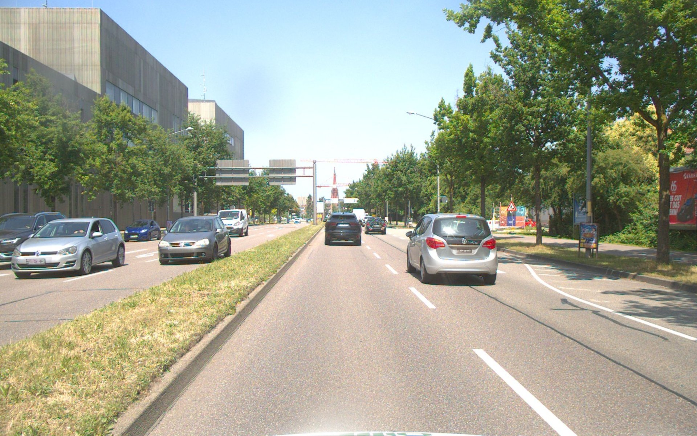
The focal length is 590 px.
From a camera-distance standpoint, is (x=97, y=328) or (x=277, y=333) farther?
(x=277, y=333)

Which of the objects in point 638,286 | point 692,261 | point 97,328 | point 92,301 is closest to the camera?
point 97,328

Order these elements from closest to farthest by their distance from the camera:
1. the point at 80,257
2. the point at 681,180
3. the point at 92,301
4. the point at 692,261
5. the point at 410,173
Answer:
the point at 92,301, the point at 80,257, the point at 692,261, the point at 681,180, the point at 410,173

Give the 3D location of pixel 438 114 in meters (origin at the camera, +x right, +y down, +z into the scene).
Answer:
(5.18, -5.82, 36.00)

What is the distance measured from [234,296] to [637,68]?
37.3 feet

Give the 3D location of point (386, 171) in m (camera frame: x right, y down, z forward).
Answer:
(4.16, -5.23, 74.75)

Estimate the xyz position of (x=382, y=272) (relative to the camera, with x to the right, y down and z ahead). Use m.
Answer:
(0.76, 1.51, 16.03)

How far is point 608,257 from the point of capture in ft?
68.0

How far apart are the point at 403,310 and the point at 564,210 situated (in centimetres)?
3972

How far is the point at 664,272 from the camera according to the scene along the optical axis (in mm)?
14793

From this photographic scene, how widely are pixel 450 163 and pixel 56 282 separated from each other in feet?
119

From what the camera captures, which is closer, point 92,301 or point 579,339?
point 579,339

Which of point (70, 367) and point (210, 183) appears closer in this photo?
point (70, 367)

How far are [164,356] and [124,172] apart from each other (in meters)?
41.8

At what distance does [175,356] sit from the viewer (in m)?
5.38

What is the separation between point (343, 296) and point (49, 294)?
5743 mm

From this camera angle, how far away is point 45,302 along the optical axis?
33.4 ft

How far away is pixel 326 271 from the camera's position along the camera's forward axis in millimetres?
15944

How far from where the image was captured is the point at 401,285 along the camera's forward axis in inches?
514

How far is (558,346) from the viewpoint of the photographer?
7.01 meters

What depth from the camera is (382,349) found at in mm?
6879

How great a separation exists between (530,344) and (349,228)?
22.6 meters

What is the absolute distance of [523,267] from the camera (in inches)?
703
